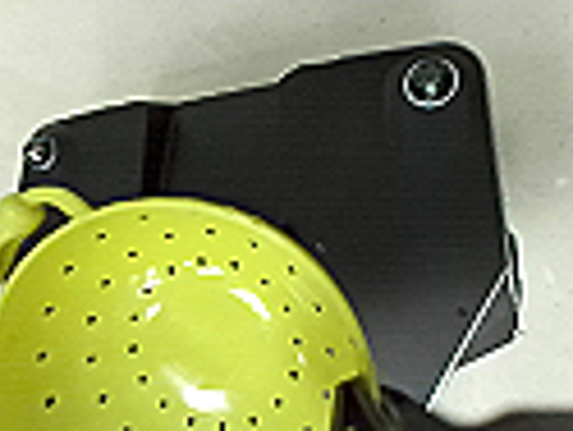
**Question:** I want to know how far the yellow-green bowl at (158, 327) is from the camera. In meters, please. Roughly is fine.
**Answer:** Around 0.15 meters.

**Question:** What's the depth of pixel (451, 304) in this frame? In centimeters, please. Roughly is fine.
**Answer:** Around 38 centimeters.

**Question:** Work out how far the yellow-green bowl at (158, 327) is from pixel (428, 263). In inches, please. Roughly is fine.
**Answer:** Around 12 inches.

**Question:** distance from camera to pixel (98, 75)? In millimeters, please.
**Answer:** Around 974 millimeters.

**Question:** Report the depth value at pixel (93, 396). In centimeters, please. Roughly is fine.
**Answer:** Around 15 centimeters.

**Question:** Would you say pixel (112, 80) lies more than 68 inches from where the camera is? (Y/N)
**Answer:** N.

